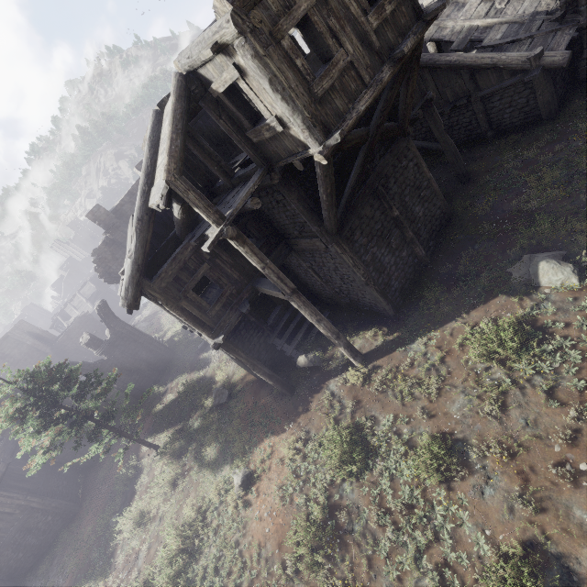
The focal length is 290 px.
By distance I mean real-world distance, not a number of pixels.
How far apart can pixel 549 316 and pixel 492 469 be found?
412 cm

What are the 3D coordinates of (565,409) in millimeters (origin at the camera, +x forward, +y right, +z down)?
(6457, 5983, 2553)

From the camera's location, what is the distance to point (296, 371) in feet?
43.4

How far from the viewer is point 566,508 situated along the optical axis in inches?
220

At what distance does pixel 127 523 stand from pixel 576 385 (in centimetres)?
1807

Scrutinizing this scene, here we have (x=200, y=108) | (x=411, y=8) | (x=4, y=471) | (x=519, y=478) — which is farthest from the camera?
(x=4, y=471)

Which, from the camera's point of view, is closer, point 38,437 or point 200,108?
point 200,108

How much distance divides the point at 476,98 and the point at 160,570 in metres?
24.2

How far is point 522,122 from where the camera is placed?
13.5m

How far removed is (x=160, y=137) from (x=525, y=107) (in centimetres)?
1529

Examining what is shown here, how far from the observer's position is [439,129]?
39.3 feet

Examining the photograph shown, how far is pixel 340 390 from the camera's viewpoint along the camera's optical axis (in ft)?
36.5

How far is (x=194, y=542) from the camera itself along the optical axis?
10859mm

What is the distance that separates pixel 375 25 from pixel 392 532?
12.0 meters

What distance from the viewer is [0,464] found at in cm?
1820

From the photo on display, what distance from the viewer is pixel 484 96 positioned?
13617 mm

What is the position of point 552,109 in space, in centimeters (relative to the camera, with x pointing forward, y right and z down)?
(1240, 1095, -777)

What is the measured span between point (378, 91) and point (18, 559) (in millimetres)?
29686

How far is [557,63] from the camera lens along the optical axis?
1123cm

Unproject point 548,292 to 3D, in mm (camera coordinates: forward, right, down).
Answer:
(8070, 6998, -38)

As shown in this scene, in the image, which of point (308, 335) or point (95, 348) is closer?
point (308, 335)

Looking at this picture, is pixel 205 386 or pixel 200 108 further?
pixel 205 386

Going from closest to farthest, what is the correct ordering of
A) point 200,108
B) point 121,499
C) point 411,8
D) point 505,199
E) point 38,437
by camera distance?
point 411,8 < point 200,108 < point 505,199 < point 38,437 < point 121,499
